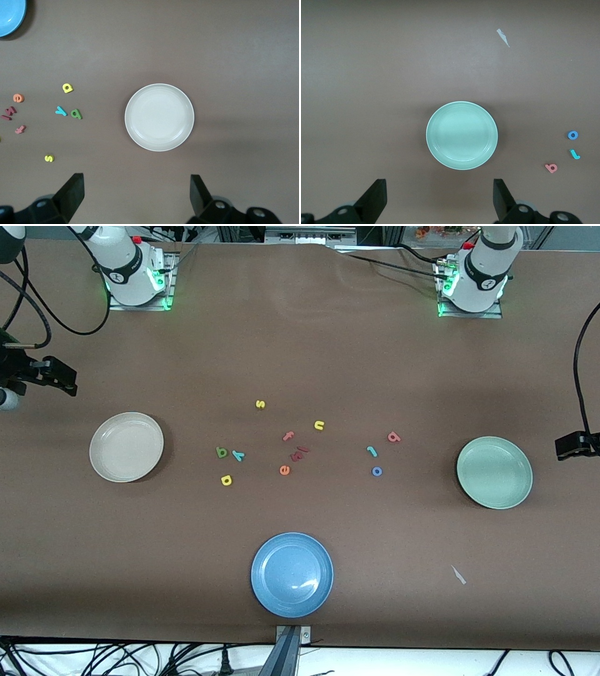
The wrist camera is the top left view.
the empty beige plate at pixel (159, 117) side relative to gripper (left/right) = right
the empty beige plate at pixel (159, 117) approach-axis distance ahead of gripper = 0.374 meters
